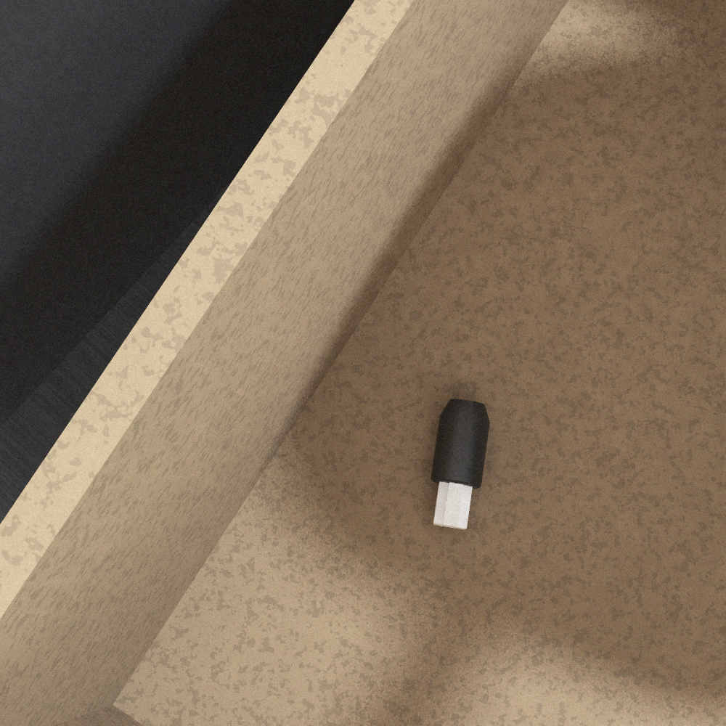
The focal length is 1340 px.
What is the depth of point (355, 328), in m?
0.49
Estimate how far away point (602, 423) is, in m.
0.48
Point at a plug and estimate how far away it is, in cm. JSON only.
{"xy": [459, 459], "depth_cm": 46.6}
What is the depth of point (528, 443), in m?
0.48
